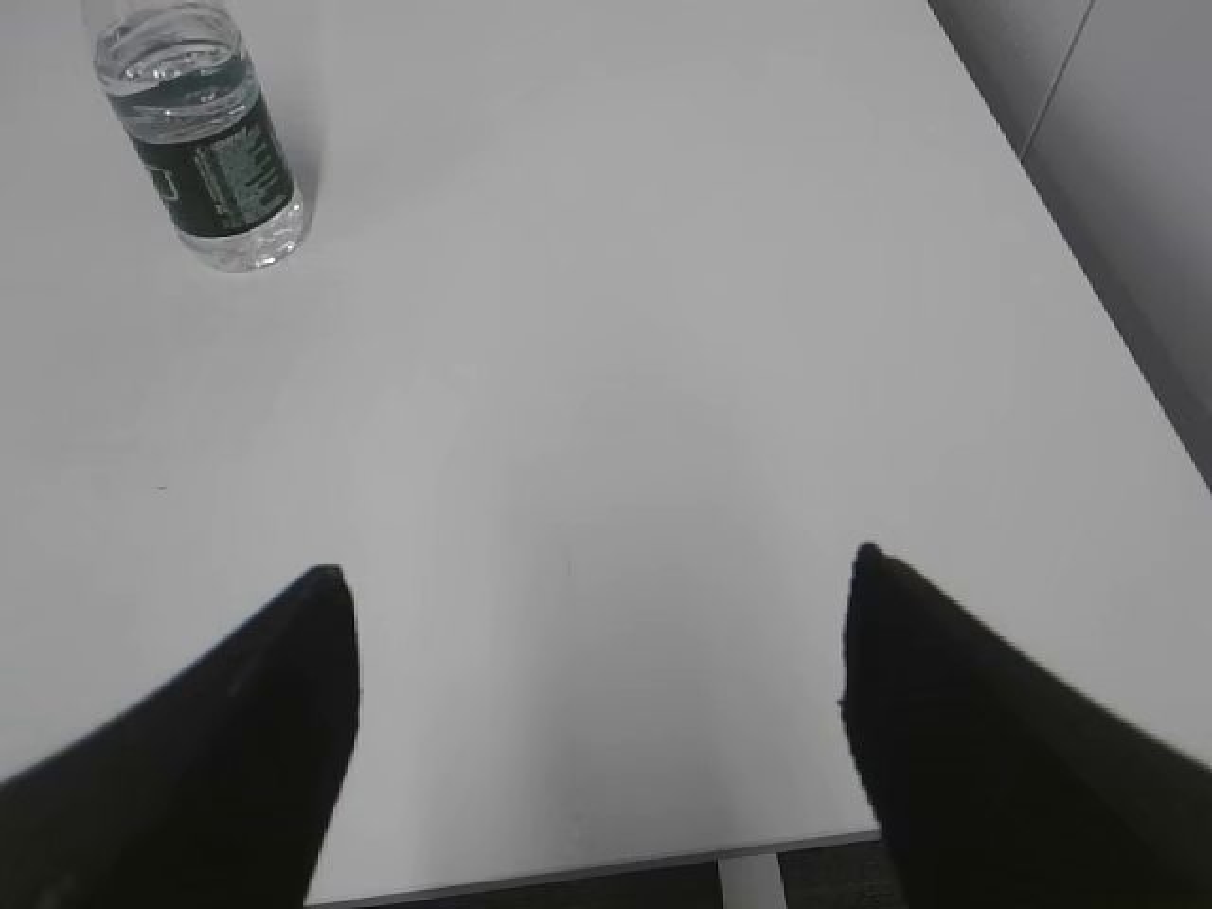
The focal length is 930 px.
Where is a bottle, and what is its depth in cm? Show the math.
Location: (205, 144)
Opposite edges: (133, 149), (266, 99)
Size in pixels = sqrt((266 - 133)**2 + (149 - 99)**2) = 142 px
True size ~ 5.9 cm
Depth = focal length * true size / size in pixels = 930 * 5.9 / 142 = 38.6 cm
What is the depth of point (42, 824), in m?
0.067
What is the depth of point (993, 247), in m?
0.467
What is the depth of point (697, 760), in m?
0.324
